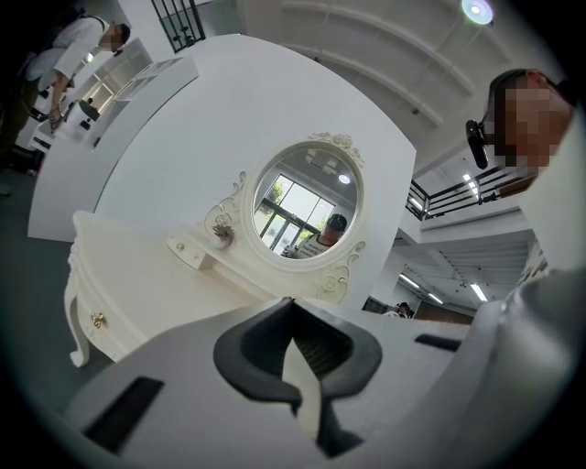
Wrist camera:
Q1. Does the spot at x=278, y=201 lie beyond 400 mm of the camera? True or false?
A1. True

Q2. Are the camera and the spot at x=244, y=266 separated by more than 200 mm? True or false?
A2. True

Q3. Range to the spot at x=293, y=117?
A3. Roughly 617 mm

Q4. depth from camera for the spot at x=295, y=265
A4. Roughly 521 mm

